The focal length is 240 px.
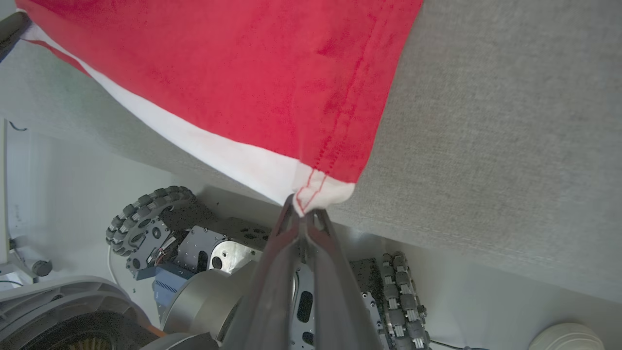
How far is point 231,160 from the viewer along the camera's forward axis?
6.08 inches

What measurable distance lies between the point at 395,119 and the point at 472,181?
6.2cm

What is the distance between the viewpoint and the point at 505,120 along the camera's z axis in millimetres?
134

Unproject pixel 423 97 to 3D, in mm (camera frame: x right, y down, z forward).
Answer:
(69, -58, 144)

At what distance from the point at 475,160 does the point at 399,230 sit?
0.210ft

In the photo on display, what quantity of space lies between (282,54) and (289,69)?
11mm

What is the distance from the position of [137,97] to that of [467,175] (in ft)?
0.75

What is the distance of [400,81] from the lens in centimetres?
14.5

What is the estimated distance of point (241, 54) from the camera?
0.498ft

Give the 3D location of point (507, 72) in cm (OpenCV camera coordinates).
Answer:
(11.0, -6.8, 12.9)

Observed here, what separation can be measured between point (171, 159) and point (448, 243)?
8.70 inches

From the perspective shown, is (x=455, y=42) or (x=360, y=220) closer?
(x=455, y=42)

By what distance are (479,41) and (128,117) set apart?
268mm

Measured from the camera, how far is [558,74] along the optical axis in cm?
12.2

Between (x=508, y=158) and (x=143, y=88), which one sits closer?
(x=508, y=158)

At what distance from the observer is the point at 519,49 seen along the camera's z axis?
125mm

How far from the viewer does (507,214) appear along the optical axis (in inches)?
5.70

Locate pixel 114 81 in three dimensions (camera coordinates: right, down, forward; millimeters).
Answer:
(-138, -78, 163)

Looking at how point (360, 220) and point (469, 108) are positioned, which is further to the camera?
point (360, 220)

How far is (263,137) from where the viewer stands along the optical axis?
149 millimetres

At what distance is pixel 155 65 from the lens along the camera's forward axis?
0.16m
